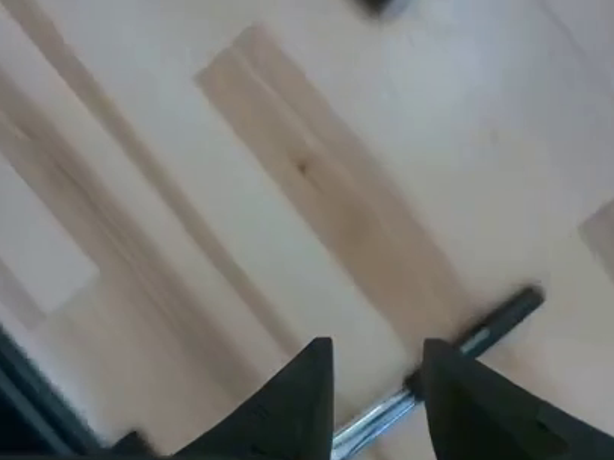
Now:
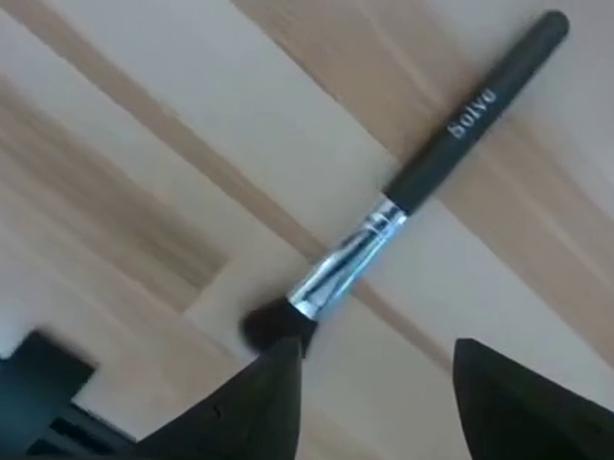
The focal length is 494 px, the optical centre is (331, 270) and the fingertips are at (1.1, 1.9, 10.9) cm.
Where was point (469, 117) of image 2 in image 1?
[471, 343]
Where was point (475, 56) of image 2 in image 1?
[480, 300]
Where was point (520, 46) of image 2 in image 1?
[509, 304]
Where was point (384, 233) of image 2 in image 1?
[401, 410]
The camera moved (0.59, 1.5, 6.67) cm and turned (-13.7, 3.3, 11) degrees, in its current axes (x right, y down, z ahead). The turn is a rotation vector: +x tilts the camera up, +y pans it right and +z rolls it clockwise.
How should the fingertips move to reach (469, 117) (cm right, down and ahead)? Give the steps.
Same point in image 1: (471, 343)
Lens distortion: small
Corrected for the turn = (471, 343) rotated by (13.7, -3.3, -11) degrees = (441, 200)
Disparity in y = 200 − 117 = 83 px
Pixels from centre = 200 − 270 = -70 px
Depth = (focal length × move down − pixels from centre × move ahead) ÷ disparity = (494 × 1.5 − (-70) × 6.67) ÷ 83 = (741 − (-466.9)) ÷ 83 = 1207.9 ÷ 83 = 14.6 cm
Right of the camera = (x − centre x) × depth ÷ focal length = (469 − 331) × 14.6 ÷ 494 = 4.1 cm
Down from the camera = (y − centre y) × depth ÷ focal length = (117 − 270) × 14.6 ÷ 494 = -4.5 cm
From the fingertips = (right, down, depth) − fingertips = (4.1, -4.5, 14.6) − (1.1, 1.9, 10.9) = (3.0, -6.4, 3.7) cm
Would closing now pinch that exact spot? no
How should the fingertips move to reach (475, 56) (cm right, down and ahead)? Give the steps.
Same point in image 1: (480, 300)
Lens distortion: small
Corrected for the turn = (480, 300) rotated by (13.7, -3.3, -11) degrees = (444, 155)
Disparity in y = 155 − 56 = 99 px
Pixels from centre = 155 − 270 = -115 px
Depth = (focal length × move down − pixels from centre × move ahead) ÷ disparity = (494 × 1.5 − (-115) × 6.67) ÷ 99 = (741 − (-767.05)) ÷ 99 = 1508.05 ÷ 99 = 15.2 cm
Right of the camera = (x − centre x) × depth ÷ focal length = (475 − 331) × 15.2 ÷ 494 = 4.4 cm
Down from the camera = (y − centre y) × depth ÷ focal length = (56 − 270) × 15.2 ÷ 494 = -6.6 cm
From the fingertips = (right, down, depth) − fingertips = (4.4, -6.6, 15.2) − (1.1, 1.9, 10.9) = (3.3, -8.5, 4.3) cm
Would closing now pinch that exact spot? no
